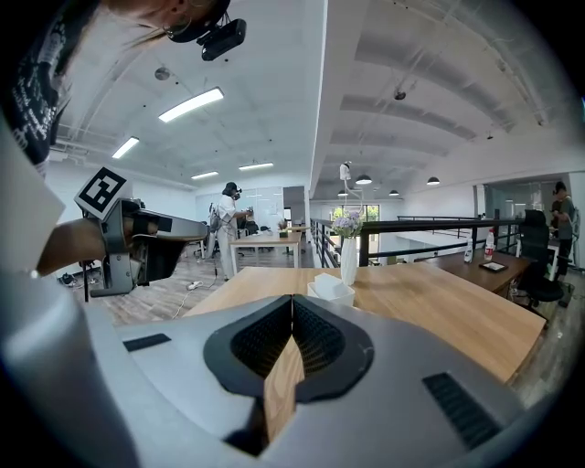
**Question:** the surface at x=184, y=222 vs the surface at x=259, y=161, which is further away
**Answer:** Comparing the surface at x=184, y=222 with the surface at x=259, y=161, the object at greater depth is the surface at x=259, y=161.

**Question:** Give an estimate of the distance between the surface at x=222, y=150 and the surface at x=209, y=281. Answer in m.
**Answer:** The distance separating the surface at x=222, y=150 and the surface at x=209, y=281 is roughly 4.41 meters.

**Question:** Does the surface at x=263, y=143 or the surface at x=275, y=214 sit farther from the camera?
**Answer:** Given the surface at x=263, y=143 and the surface at x=275, y=214, the farther one from the lens is the surface at x=275, y=214.

